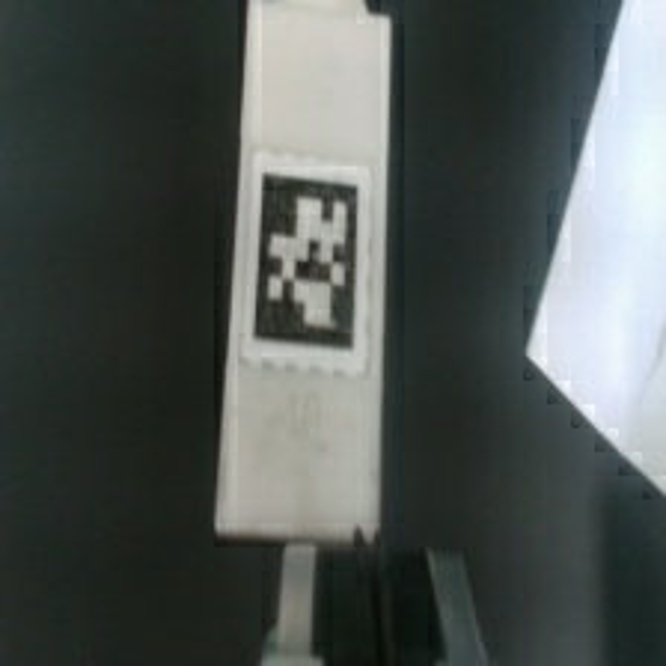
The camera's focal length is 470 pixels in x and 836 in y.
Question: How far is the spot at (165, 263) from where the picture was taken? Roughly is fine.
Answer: About 12 centimeters

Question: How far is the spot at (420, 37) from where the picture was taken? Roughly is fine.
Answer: About 13 centimeters

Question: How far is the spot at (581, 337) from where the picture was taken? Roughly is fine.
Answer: About 13 centimeters

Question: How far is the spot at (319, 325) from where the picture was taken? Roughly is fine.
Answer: About 9 centimeters

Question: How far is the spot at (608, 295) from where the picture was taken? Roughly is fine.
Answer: About 13 centimeters

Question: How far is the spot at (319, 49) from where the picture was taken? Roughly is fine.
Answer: About 10 centimeters

